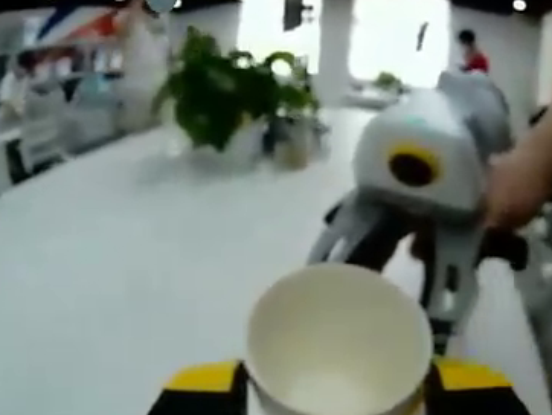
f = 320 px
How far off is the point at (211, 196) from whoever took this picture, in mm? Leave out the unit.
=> 613
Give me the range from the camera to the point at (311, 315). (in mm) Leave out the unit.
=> 122
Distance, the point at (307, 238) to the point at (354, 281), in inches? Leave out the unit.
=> 13.2
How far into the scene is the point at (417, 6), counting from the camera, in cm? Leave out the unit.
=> 417.1
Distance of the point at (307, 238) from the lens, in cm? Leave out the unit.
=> 45.9
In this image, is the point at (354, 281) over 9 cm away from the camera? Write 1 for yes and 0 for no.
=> 1
